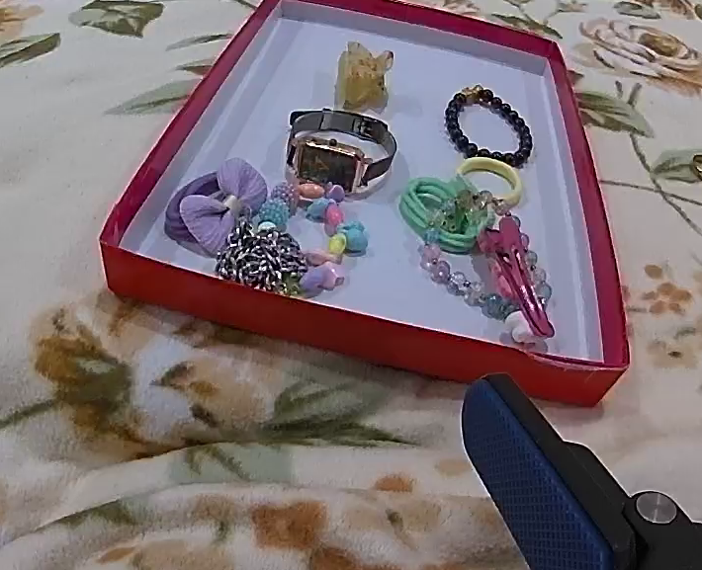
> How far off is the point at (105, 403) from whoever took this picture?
Roughly 218 millimetres from the viewpoint.
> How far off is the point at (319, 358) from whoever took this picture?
Roughly 238 millimetres from the viewpoint.
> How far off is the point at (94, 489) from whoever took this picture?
Roughly 209 millimetres from the viewpoint.
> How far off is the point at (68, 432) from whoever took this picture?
Roughly 216 millimetres from the viewpoint.
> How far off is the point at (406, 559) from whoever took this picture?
Roughly 177 millimetres from the viewpoint.
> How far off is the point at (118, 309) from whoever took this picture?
Roughly 235 millimetres from the viewpoint.
